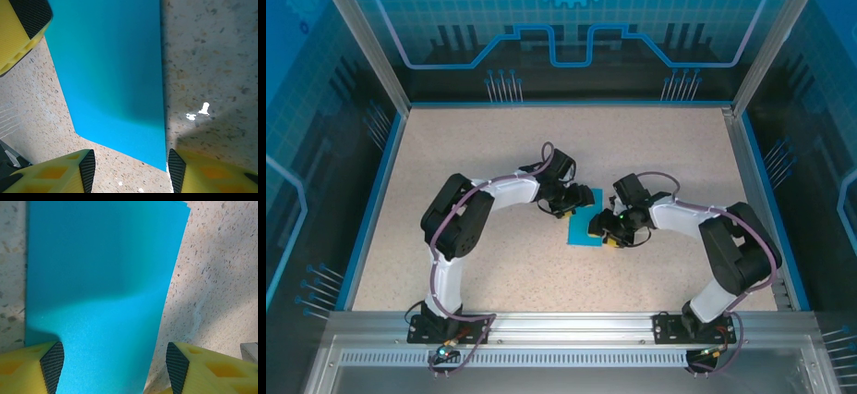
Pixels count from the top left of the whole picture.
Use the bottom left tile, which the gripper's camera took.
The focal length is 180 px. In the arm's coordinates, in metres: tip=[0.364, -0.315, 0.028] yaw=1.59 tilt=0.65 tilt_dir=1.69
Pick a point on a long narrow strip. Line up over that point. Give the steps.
Long narrow strip: at (102, 274)
Going straight down, the gripper lands at: (97, 333)
Error right in the picture ≈ 0.005 m
Error up in the picture ≈ 0.036 m
Picture right, in the arm's axes = (cos(yaw), sin(yaw)) = (cos(1.59), sin(1.59)) = (-0.019, 1.000)
Picture up, in the arm's axes = (-sin(yaw), cos(yaw)) = (-1.000, -0.019)
Move = error right * picture right + error up * picture up = 0.005 * (-0.019, 1.000) + 0.036 * (-1.000, -0.019) = (-0.036, 0.004) m
Goal = tip + move = (0.364, -0.315) + (-0.036, 0.004) = (0.328, -0.311) m
Distance to move = sqrt((-0.036)^2 + 0.004^2) = 0.036 m
Lined up before the move (within 0.02 m)? 0.036 >= 0.02, so no
